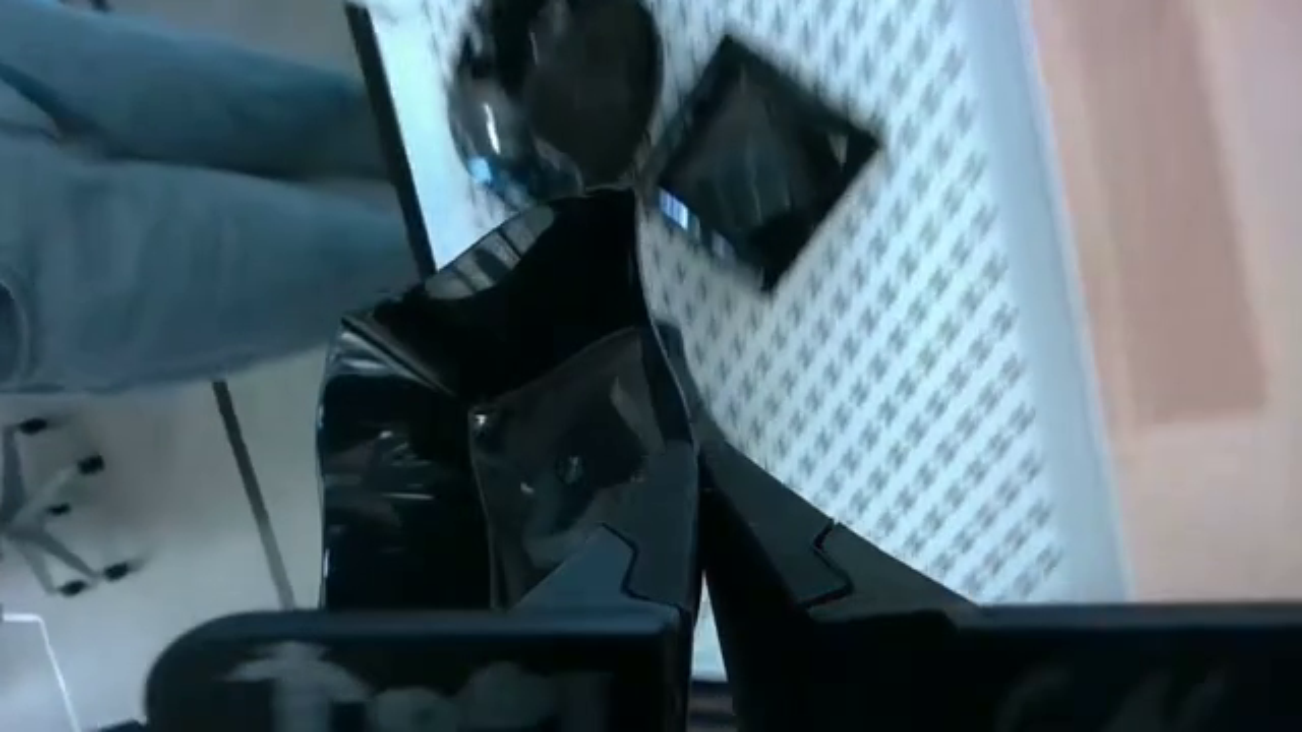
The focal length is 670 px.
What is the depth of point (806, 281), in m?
0.234
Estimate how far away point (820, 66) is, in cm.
21.8
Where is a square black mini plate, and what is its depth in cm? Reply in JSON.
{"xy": [761, 155], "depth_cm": 22.4}
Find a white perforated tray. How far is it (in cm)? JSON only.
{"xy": [898, 379], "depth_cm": 22.5}
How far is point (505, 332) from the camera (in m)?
0.194
